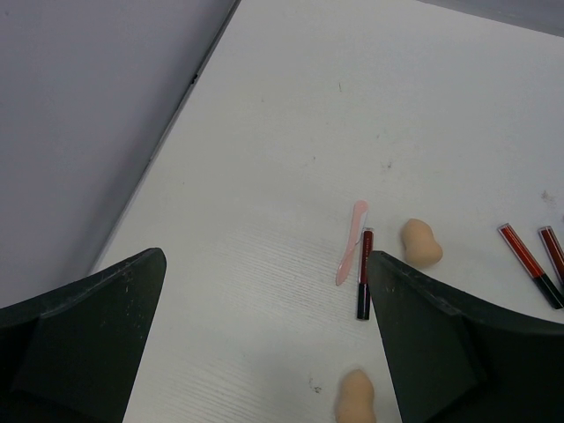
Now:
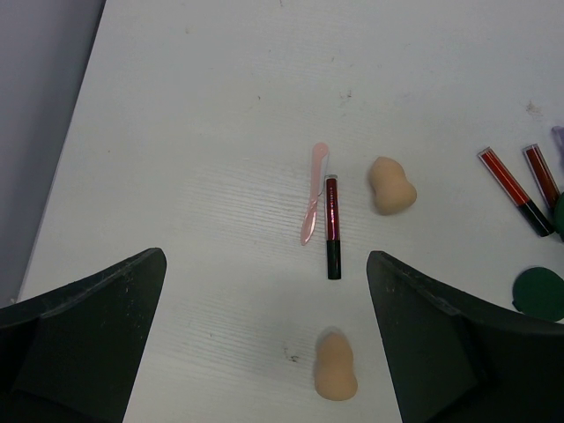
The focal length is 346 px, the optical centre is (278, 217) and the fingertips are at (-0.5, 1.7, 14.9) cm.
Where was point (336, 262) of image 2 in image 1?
[365, 304]
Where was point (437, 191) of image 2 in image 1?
[460, 255]
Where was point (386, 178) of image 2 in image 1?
[416, 234]
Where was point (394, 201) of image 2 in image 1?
[422, 255]
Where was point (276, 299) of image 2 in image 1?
[307, 330]
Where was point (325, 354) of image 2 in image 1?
[348, 388]
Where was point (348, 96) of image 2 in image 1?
[388, 166]
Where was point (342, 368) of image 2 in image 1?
[362, 403]
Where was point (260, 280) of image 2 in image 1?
[295, 311]
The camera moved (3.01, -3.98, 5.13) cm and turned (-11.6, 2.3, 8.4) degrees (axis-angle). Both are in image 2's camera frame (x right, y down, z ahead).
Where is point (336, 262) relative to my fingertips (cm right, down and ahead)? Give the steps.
Match in image 1: (365, 304)
Lens distortion: small
Corrected for the turn = (365, 304) rotated by (11.6, -2.3, -8.4) degrees = (355, 220)
Parallax in y = 220 - 262 = -42 px
Pixels from centre = 220 - 217 = 3 px
Depth = (focal length * move down - pixels from centre * move ahead) / parallax = (346 * (-3.98) - 3 * 5.13) / (-42) = (-1377.08 - 15.39) / (-42) = -1392.47 / (-42) = 33.2 cm
Right of the camera = (x - centre x) * depth / focal length = (336 - 278) * 33.2 / 346 = 5.6 cm
Down from the camera = (y - centre y) * depth / focal length = (262 - 217) * 33.2 / 346 = 4.3 cm
From the fingertips = (right, down, depth) - fingertips = (5.6, 4.3, 33.2) - (-0.5, 1.7, 14.9) = (6.1, 2.6, 18.3) cm
Between the fingers? no
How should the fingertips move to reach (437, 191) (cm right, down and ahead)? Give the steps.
Match in image 1: (460, 255)
Lens distortion: small
Corrected for the turn = (460, 255) rotated by (11.6, -2.3, -8.4) degrees = (442, 159)
Parallax in y = 159 - 191 = -32 px
Pixels from centre = 159 - 217 = -58 px
Depth = (focal length * move down - pixels from centre * move ahead) / parallax = (346 * (-3.98) - (-58) * 5.13) / (-32) = (-1377.08 - (-297.54)) / (-32) = -1079.54 / (-32) = 33.7 cm
Right of the camera: about 15.7 cm
Down from the camera: about -2.5 cm
From the fingertips = (right, down, depth) - fingertips = (15.7, -2.5, 33.7) - (-0.5, 1.7, 14.9) = (16.2, -4.2, 18.8) cm
Between the fingers? no
